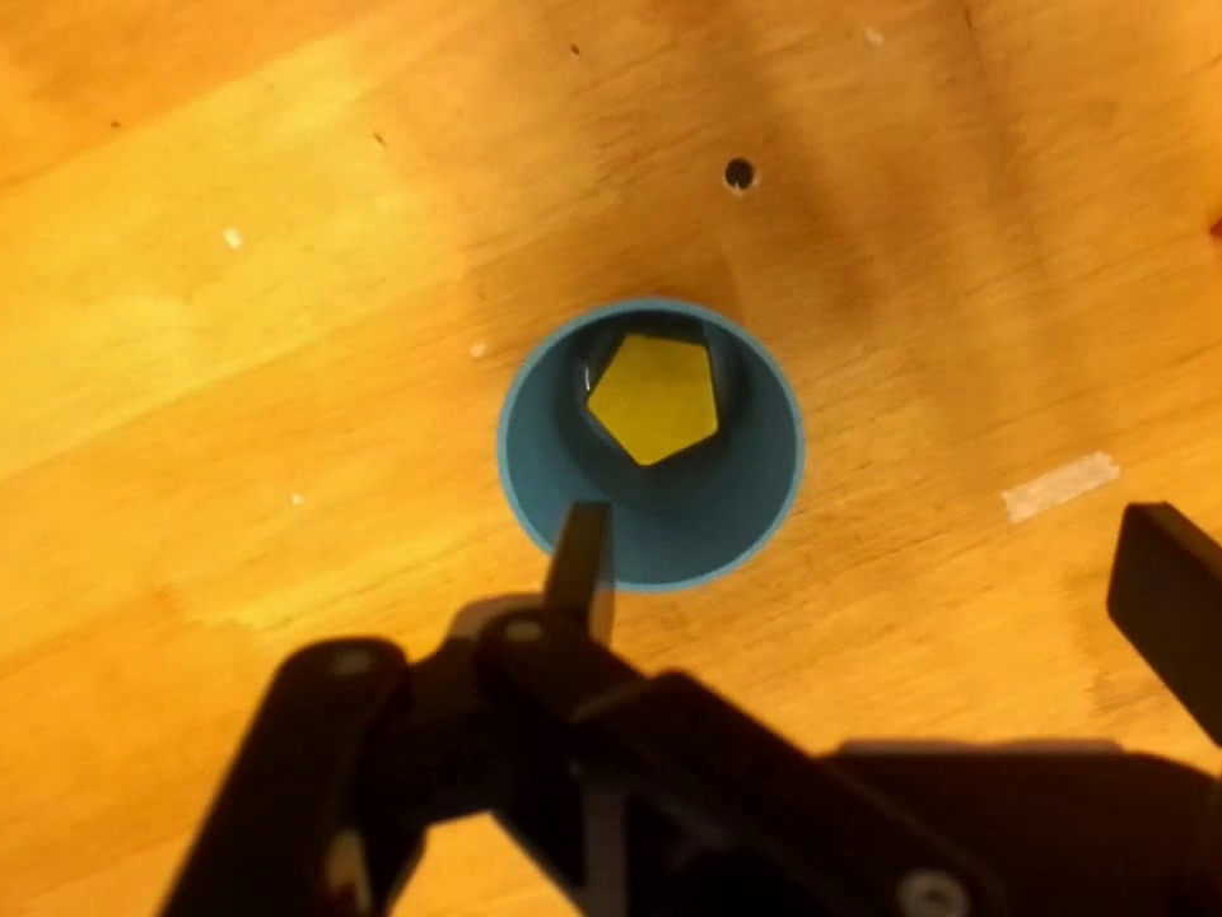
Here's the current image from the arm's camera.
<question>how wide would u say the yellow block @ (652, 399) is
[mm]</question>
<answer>44 millimeters or so.</answer>
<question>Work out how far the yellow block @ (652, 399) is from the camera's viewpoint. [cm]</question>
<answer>It's about 31.5 centimeters away.</answer>
